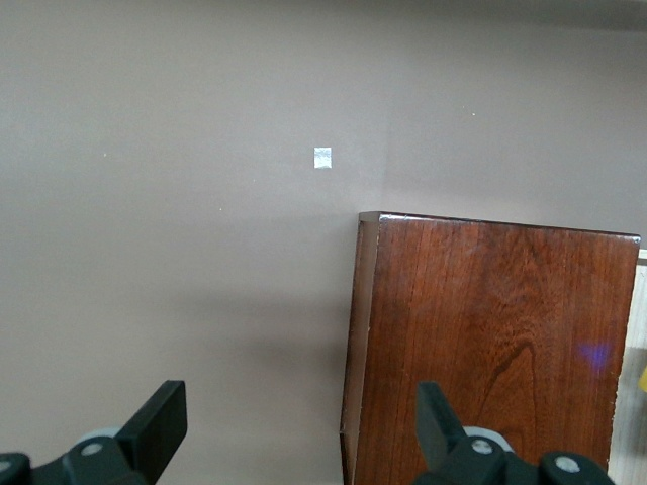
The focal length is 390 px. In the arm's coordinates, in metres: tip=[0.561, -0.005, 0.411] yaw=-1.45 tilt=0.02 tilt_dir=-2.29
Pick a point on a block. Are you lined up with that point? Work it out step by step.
Block: at (509, 313)
Spot straight below the gripper: (317, 260)
Offset right in the picture ~ 0.188 m
Offset up in the picture ~ -0.027 m
Picture right, in the arm's axes = (cos(yaw), sin(yaw)) = (cos(-1.45), sin(-1.45)) = (0.121, -0.993)
Picture up, in the arm's axes = (-sin(yaw), cos(yaw)) = (0.993, 0.121)
Move = offset right * picture right + offset up * picture up = 0.188 * (0.121, -0.993) + (-0.027) * (0.993, 0.121) = (-0.004, -0.190) m
New position = tip + move = (0.561, -0.005) + (-0.004, -0.190) = (0.557, -0.195) m
Distance to move = sqrt((-0.004)**2 + (-0.190)**2) = 0.190 m
Lined up (within 0.02 m)? 0.190 >= 0.02, so no
